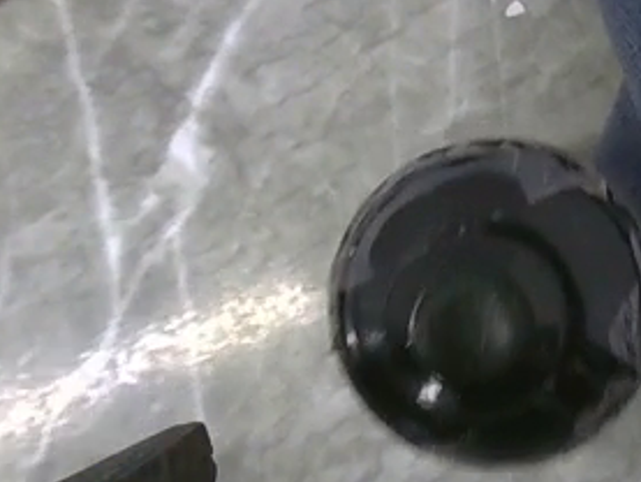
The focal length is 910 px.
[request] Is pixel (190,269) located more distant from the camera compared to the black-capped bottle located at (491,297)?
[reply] yes
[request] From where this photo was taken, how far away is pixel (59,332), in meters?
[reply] roughly 0.285 m
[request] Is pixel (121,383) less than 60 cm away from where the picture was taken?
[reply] yes
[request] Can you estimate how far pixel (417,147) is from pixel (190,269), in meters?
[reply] roughly 0.075 m
